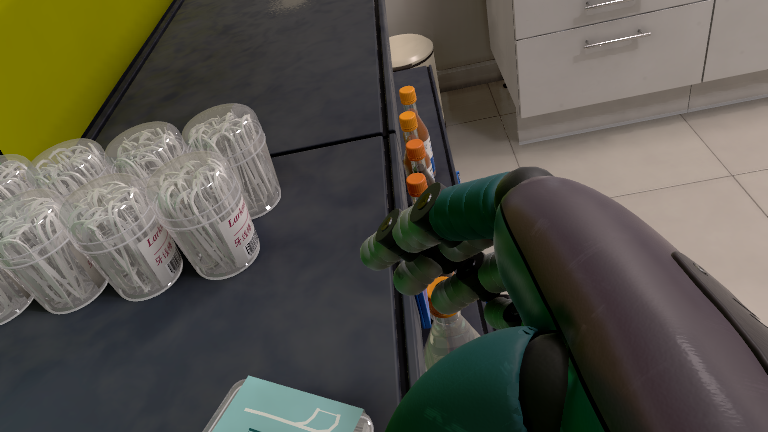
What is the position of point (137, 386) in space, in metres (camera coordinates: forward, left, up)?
(0.362, 0.154, -0.107)

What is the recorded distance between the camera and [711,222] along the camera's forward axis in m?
1.660

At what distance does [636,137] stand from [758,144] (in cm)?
36.4

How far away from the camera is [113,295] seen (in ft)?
1.422

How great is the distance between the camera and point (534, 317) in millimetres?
105

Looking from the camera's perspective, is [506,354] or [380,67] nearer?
[506,354]

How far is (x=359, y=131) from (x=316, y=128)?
0.156 feet

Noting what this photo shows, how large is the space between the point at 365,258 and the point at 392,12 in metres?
2.265

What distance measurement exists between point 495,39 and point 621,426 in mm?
2312

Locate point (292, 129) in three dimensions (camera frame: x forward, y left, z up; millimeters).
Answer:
(567, 90, 85)

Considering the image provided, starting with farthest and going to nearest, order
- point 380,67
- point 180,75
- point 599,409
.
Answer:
point 180,75
point 380,67
point 599,409

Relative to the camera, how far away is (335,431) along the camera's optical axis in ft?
0.834

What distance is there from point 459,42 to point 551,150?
2.174 feet

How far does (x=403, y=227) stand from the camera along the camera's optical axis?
194 millimetres

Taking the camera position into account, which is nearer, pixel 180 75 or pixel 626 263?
pixel 626 263

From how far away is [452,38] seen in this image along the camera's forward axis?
2.401 metres

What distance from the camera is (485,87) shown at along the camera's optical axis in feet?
8.199

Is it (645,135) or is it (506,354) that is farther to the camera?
(645,135)

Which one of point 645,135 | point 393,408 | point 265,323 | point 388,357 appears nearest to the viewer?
point 393,408

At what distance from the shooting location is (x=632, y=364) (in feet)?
0.269

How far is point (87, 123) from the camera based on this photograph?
2.202 ft

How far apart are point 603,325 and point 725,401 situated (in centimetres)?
2.0

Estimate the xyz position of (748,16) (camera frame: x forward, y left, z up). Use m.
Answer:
(1.785, -1.125, 0.616)
